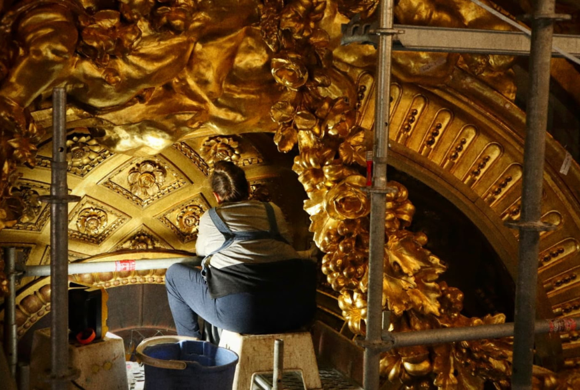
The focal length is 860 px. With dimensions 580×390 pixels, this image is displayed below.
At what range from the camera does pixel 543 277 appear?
3.80m

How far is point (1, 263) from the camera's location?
2.86 m

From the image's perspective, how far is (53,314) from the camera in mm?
2551

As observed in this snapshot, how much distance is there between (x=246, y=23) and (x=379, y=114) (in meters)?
0.88

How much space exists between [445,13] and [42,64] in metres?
1.60

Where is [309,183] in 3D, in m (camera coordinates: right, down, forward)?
(0.07, -0.04, 3.29)

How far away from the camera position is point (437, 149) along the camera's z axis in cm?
367

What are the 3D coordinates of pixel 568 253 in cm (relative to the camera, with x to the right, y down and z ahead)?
(123, 26, 381)

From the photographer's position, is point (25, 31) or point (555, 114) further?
point (555, 114)

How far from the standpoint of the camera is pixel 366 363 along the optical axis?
8.93 ft

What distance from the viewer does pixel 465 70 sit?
360 cm

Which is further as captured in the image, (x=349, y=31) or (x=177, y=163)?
(x=177, y=163)

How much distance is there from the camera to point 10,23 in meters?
2.73

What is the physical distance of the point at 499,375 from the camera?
3.42 meters

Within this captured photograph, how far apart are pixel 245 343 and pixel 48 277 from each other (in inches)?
35.4

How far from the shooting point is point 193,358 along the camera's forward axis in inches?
135

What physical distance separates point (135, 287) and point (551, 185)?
191cm

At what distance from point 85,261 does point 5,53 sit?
1209 millimetres

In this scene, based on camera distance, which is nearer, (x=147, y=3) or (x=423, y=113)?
(x=147, y=3)

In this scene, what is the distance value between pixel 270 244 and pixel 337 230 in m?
0.45

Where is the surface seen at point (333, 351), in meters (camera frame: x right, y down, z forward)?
(0.20, 0.73, 4.05)
